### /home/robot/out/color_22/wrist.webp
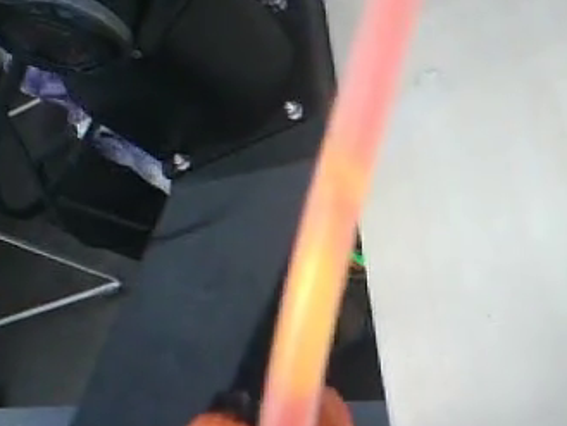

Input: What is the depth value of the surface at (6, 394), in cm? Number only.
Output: 170.9
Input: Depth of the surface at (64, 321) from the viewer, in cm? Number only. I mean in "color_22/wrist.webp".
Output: 170.4
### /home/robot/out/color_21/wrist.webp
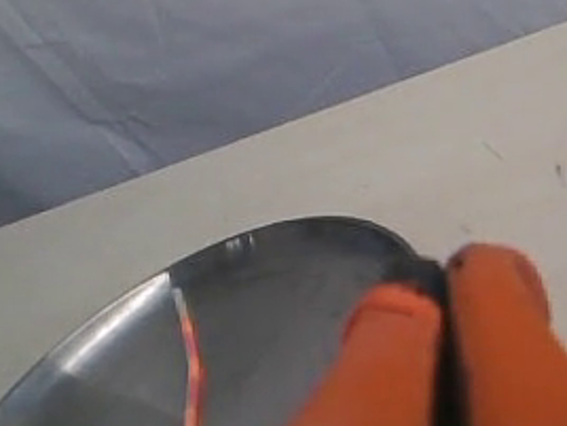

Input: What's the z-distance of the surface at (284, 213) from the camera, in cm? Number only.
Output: 65.9
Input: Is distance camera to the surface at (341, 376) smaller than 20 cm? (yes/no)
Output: yes
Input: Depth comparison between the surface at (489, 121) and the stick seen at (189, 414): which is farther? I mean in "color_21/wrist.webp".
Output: surface at (489, 121)
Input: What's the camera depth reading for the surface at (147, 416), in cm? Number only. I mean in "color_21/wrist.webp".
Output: 55.2
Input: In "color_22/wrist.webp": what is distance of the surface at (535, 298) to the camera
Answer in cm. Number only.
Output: 34.9
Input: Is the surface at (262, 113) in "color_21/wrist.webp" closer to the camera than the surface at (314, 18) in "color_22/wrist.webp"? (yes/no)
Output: no
